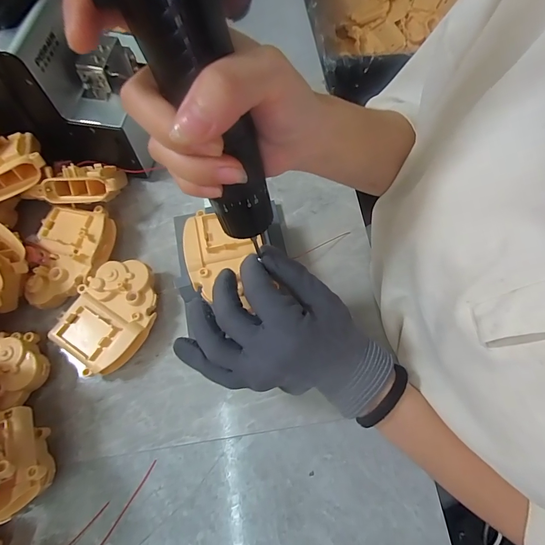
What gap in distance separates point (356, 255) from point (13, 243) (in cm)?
32.4

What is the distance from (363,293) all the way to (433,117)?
0.569 ft

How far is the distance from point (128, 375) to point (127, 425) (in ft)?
0.139

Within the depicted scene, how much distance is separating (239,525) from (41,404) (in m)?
0.201

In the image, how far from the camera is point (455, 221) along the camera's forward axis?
19.9 centimetres

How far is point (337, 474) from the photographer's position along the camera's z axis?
0.975 ft

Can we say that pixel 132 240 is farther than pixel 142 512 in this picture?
Yes

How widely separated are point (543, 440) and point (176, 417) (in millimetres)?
265

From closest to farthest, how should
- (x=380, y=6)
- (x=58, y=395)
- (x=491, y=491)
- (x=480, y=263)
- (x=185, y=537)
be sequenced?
1. (x=480, y=263)
2. (x=491, y=491)
3. (x=185, y=537)
4. (x=58, y=395)
5. (x=380, y=6)

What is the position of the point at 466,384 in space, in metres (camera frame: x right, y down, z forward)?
(0.115, 0.066, 0.211)

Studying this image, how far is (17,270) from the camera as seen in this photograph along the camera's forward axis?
0.307 meters

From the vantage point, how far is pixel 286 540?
28.1 cm

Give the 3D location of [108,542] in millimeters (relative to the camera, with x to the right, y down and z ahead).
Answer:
(-130, 214, 282)

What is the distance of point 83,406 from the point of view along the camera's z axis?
31.9 cm

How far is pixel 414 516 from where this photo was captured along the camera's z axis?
286mm

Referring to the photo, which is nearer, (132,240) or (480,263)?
(480,263)

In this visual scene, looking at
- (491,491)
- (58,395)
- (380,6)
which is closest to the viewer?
(491,491)

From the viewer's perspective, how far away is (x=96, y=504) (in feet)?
0.954

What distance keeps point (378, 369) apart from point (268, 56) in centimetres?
20.1

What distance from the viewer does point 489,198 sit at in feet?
0.591

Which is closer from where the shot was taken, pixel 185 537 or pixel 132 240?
pixel 185 537

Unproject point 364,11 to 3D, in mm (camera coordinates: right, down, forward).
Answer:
(170, -480, 654)

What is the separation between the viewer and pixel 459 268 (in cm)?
19.9
